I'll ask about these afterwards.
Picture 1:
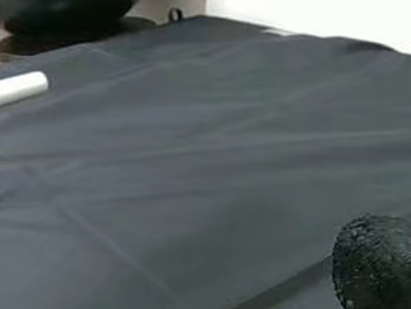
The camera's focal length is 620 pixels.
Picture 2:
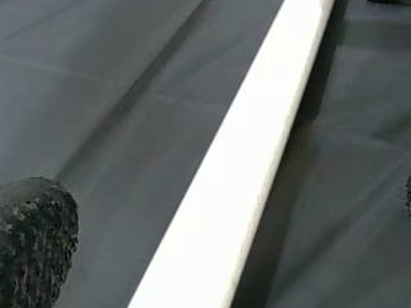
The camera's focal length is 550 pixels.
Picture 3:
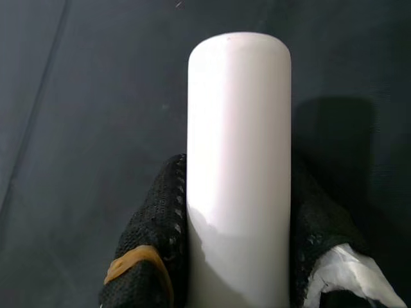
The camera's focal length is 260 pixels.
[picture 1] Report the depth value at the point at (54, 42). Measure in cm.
94.7 cm.

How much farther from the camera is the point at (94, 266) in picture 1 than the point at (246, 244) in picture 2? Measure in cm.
11.7 cm.

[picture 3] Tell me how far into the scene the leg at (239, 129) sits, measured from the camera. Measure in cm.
6.5 cm.

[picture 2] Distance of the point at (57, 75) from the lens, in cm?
39.9 cm.

